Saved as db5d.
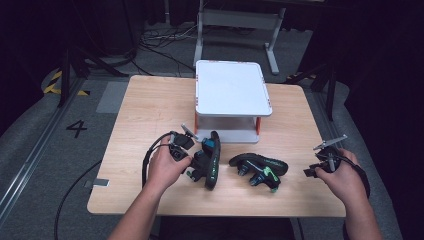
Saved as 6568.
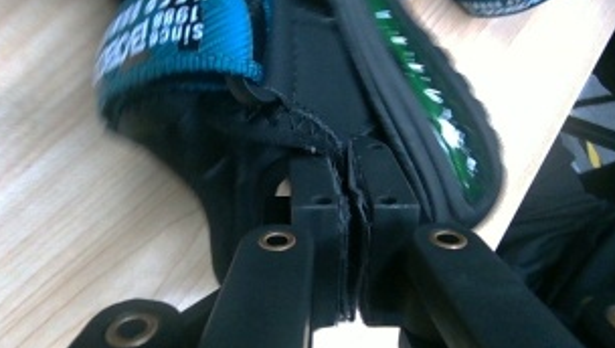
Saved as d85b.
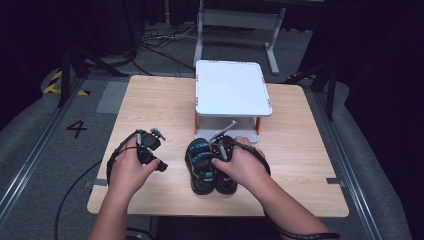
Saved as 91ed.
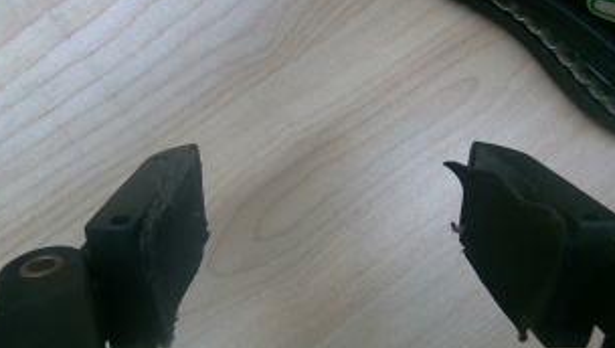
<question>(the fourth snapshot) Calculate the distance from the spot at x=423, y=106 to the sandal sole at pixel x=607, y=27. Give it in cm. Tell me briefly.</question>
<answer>About 6.4 cm.</answer>
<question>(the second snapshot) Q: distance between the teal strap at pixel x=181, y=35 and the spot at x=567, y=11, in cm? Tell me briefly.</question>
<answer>Estimated: 27.7 cm.</answer>
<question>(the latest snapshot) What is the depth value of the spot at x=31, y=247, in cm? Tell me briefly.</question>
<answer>Estimated at 15.9 cm.</answer>
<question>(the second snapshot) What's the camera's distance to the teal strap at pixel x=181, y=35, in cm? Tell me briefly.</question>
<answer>The depth is 11.3 cm.</answer>
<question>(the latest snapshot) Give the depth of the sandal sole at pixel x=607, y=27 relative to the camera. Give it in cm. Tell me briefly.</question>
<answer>About 14.6 cm from the camera.</answer>
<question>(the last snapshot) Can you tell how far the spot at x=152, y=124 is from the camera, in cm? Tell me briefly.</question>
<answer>Roughly 16.3 cm from the viewpoint.</answer>
